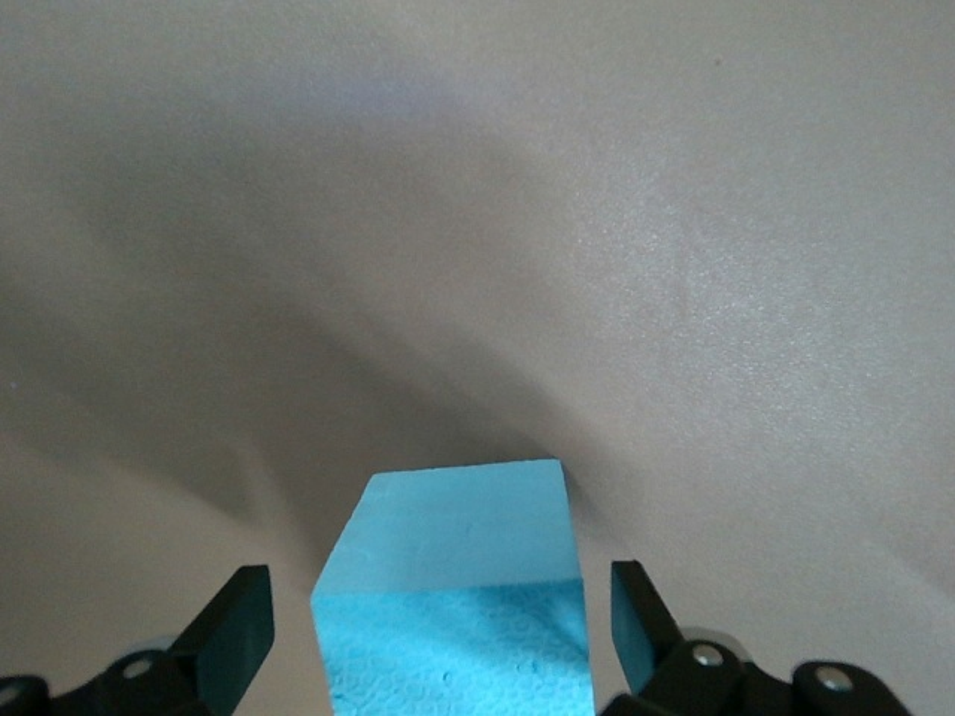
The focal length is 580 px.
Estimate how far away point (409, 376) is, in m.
0.173
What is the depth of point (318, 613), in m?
0.121
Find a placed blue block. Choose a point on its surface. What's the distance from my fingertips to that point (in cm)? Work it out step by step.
Where the fingertips would meet: at (442, 570), depth ~ 16.4 cm
Placed blue block: at (449, 595), depth ~ 12.0 cm
Ahead = object depth - fingertip depth = 12.0 - 16.4 = -4.4 cm
Right of the fingertips ~ 0.4 cm
Down from the fingertips ~ -1.1 cm
Total distance = sqrt(ahead**2 + right**2 + down**2) = sqrt((-4.4)**2 + 0.4**2 + (-1.1)**2) = 4.6 cm
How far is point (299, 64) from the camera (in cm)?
15.3
